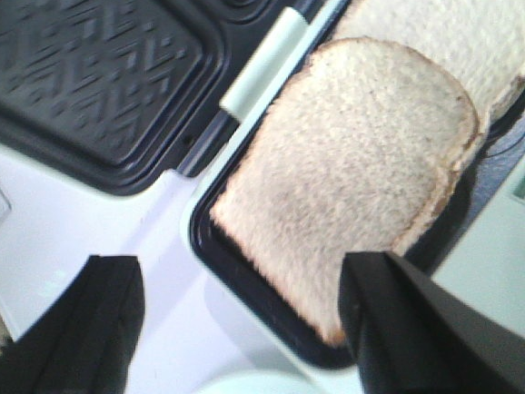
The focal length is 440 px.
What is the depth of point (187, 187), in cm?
35.7
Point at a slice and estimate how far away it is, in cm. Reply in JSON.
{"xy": [356, 158], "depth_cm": 22.6}
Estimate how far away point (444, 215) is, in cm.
20.0
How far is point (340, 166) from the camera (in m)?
0.230
